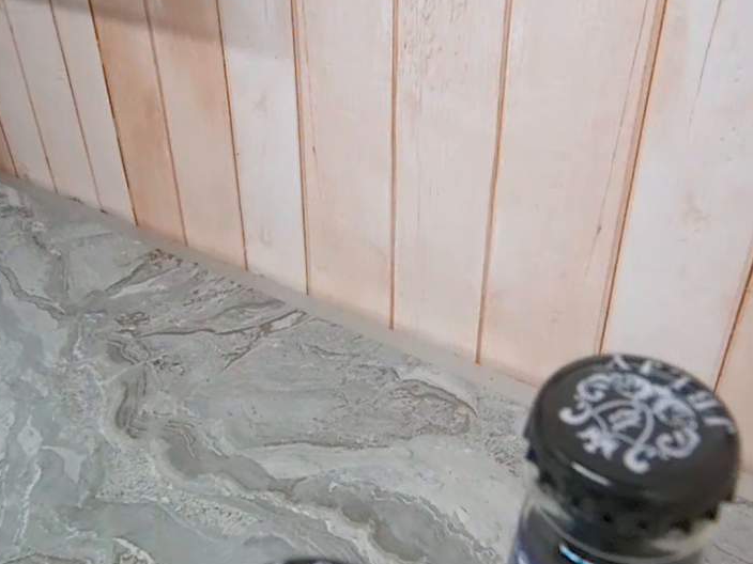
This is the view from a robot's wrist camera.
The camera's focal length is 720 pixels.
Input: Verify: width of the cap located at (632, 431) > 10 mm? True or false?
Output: true
